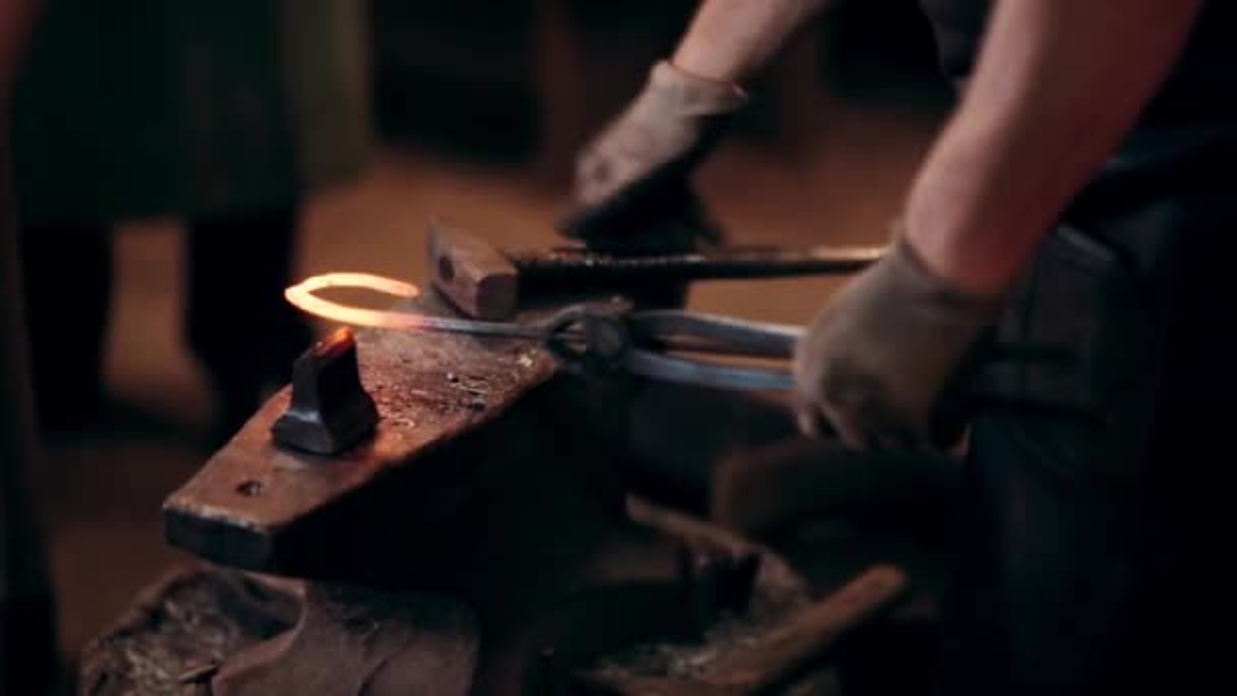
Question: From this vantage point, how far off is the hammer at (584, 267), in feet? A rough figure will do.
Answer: 6 feet.

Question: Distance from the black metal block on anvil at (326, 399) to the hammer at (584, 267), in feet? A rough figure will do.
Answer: 1 foot.

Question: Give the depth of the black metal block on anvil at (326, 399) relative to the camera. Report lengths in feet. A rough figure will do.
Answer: 5 feet.

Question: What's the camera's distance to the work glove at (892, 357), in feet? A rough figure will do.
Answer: 5 feet.

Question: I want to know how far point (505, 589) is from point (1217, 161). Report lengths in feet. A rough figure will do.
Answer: 2 feet.

